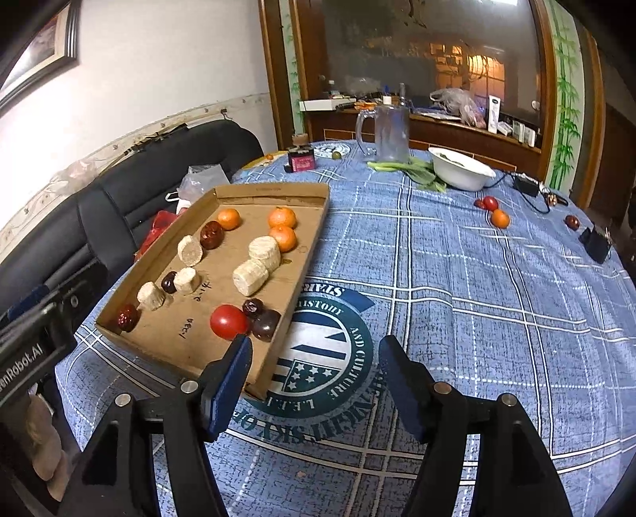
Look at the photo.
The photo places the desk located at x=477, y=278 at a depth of 231 mm.
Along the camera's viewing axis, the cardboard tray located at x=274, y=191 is 367 mm out.
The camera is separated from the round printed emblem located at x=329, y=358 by 186 mm.
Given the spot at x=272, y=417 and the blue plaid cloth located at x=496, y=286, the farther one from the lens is the blue plaid cloth located at x=496, y=286.
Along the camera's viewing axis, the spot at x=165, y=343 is 199 mm out.
